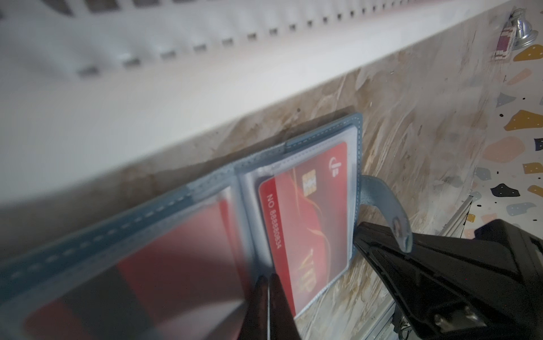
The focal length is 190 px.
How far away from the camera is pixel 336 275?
12.7cm

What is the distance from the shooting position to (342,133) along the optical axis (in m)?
0.096

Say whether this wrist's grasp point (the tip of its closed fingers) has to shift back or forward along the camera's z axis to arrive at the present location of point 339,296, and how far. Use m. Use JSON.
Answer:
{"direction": "forward", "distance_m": 0.070}

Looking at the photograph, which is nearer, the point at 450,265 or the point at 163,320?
the point at 163,320

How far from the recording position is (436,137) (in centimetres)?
21.1

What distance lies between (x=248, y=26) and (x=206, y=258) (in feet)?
0.245

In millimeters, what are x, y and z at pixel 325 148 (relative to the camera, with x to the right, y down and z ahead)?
(27, -13, 89)

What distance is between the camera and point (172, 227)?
0.199 feet

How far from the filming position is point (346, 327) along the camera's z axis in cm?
19.2

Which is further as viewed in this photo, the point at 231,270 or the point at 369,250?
the point at 369,250

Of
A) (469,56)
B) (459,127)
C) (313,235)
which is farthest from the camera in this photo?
(459,127)

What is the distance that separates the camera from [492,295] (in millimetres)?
97

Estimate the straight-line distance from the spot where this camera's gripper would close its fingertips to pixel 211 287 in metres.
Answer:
0.034

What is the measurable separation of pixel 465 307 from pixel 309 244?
0.100 m

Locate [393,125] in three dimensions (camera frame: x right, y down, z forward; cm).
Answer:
(9.6, -3.8, 14.6)

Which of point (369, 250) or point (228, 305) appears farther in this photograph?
point (369, 250)

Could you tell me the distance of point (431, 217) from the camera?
289mm

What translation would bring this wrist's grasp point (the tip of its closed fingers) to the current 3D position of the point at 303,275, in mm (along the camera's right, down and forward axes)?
(20, -1, 10)

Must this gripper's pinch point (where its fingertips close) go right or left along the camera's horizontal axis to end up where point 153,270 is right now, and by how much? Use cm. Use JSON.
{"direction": "left", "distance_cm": 3.4}

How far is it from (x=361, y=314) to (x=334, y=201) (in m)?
0.177

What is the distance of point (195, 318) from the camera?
0.069 meters

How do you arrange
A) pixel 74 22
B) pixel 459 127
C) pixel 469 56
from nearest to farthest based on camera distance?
pixel 74 22 → pixel 469 56 → pixel 459 127

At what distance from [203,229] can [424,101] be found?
207mm

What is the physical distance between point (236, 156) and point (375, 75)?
10.1 centimetres

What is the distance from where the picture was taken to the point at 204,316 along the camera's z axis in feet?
0.233

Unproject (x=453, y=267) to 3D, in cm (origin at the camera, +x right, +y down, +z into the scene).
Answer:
(10.7, 4.7, 10.9)

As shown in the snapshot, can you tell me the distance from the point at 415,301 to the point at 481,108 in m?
0.344
